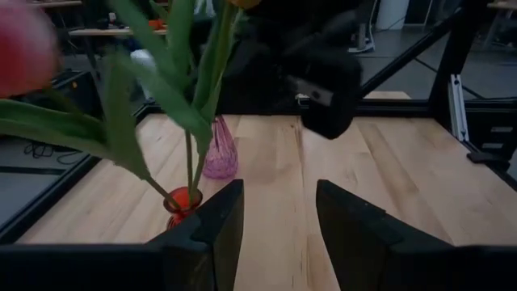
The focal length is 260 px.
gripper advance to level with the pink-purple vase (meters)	0.317
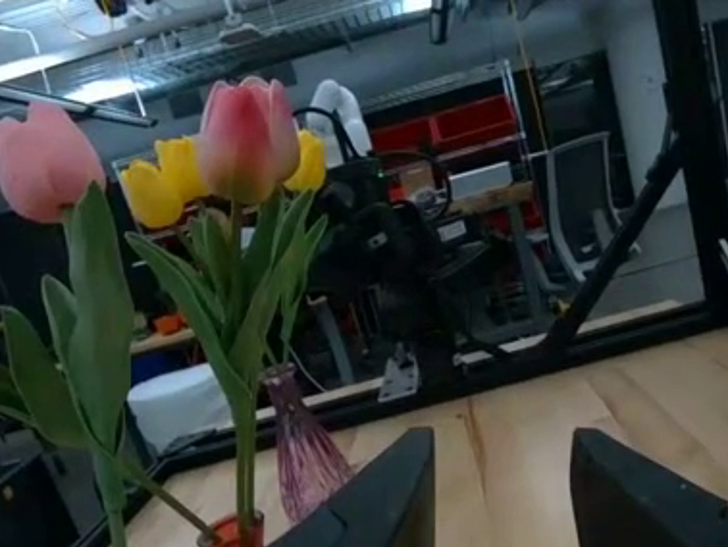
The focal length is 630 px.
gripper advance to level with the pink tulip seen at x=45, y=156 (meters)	0.132
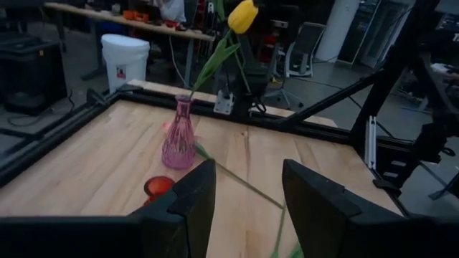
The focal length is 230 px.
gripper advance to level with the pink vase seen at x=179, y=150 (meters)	0.324
